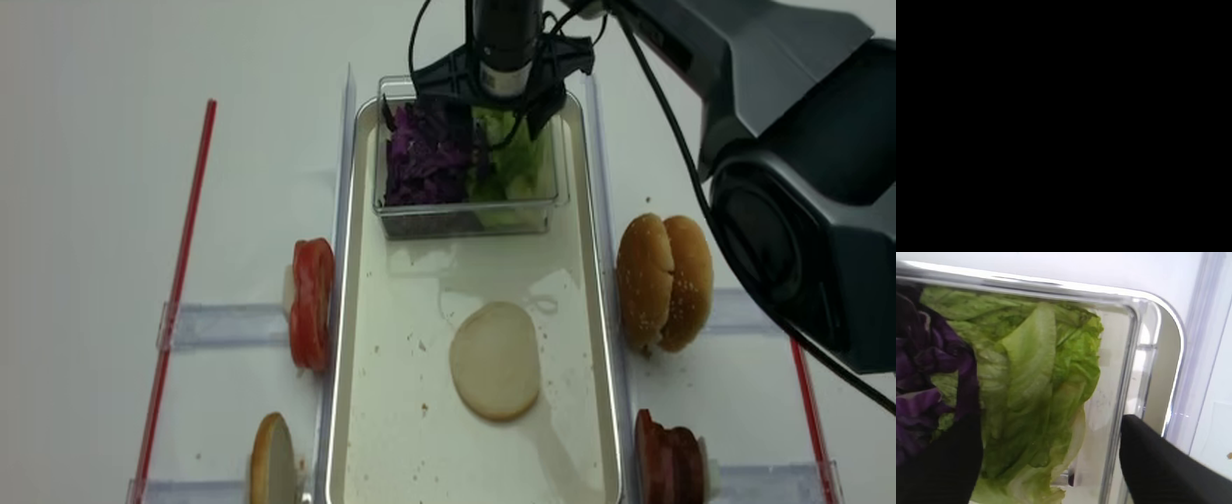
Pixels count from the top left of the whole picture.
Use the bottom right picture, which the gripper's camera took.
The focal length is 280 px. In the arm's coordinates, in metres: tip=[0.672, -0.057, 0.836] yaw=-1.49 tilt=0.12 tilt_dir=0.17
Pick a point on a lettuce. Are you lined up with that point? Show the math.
Lettuce: at (1033, 402)
Spot straight below the gripper: (1051, 412)
Gap right in the image ≈ -0.009 m
Gap up in the image ≈ 0.006 m
Image right, in the arm's axes = (cos(yaw), sin(yaw)) = (cos(-1.49), sin(-1.49)) = (0.081, -0.997)
Image up, in the arm's axes = (-sin(yaw), cos(yaw)) = (0.997, 0.081)
Move = gap right × image right + gap up × image up = -0.009 × (0.081, -0.997) + 0.006 × (0.997, 0.081) = (0.005, 0.009) m
New position = tip + move = (0.672, -0.057) + (0.005, 0.009) = (0.677, -0.048) m
Length of the move = √(0.005² + 0.009²) = 0.010 m
Lined up (within 0.02 m)? 0.010 < 0.02, so yes
